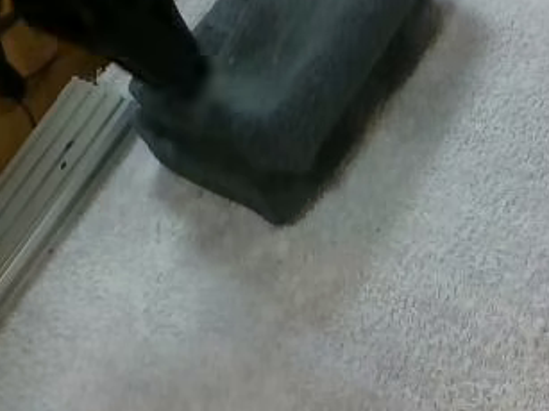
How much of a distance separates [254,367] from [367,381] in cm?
6.8

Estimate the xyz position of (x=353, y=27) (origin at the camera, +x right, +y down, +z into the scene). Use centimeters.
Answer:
(4.0, -9.0, 54.9)

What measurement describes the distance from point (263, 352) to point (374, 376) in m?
0.069

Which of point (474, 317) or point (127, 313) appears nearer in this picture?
point (474, 317)

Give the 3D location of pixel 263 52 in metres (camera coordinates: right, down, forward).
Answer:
(-0.006, -0.082, 0.585)

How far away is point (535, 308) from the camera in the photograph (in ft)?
1.529

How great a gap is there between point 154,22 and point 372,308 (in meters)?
0.168

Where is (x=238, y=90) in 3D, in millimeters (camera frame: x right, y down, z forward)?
(-19, -61, 580)

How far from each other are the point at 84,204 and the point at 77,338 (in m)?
0.099

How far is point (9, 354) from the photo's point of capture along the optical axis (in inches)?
25.67

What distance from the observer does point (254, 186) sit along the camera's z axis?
0.562 meters

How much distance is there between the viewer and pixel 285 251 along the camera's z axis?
569 mm

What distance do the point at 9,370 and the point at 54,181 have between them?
12.9cm

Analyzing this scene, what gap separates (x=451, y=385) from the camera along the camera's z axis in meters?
0.470

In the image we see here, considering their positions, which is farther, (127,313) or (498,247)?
(127,313)

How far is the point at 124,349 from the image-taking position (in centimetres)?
60.0

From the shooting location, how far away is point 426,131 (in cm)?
55.7

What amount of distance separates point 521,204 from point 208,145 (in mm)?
167

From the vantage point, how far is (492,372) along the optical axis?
0.462m

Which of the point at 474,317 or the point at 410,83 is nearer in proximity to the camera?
the point at 474,317

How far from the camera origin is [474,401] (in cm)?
46.0
